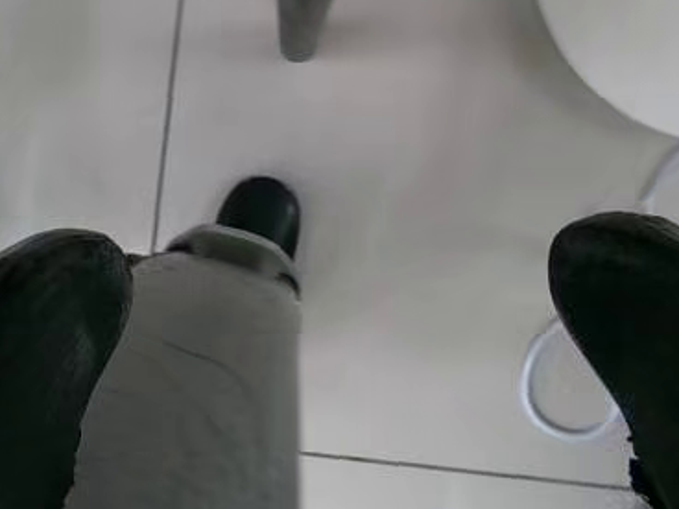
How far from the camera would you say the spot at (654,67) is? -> 56.7 cm
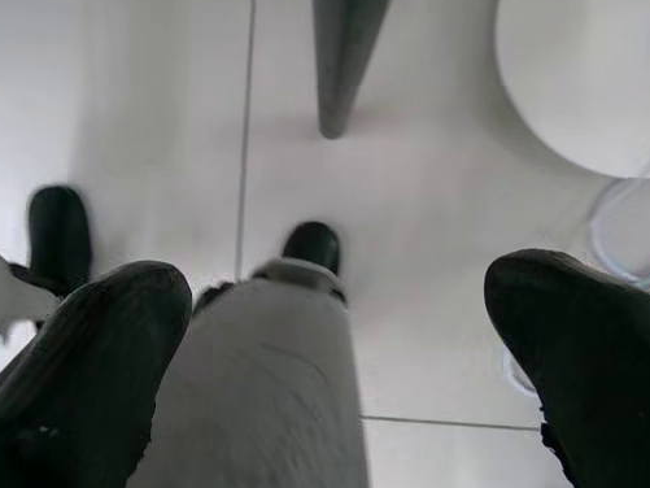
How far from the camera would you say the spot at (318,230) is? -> 58.5 cm
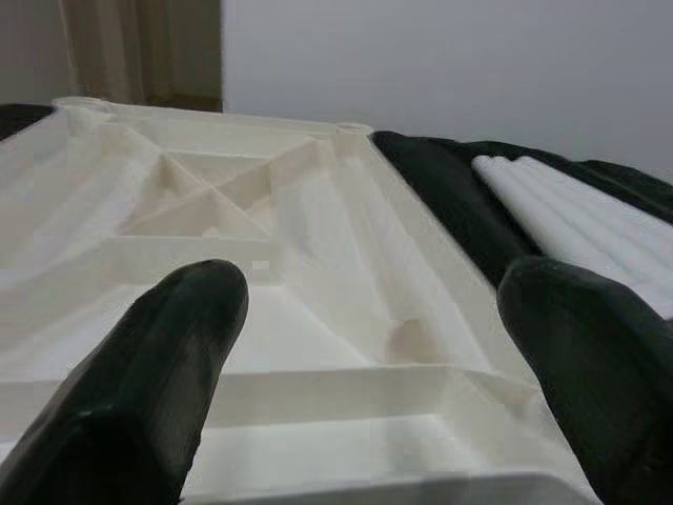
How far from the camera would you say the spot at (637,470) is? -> 6.4 cm
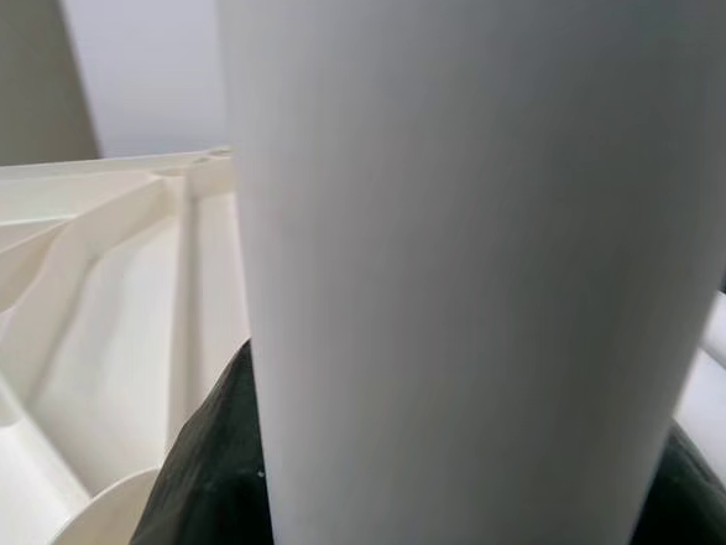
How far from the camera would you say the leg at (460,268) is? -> 4.7 cm
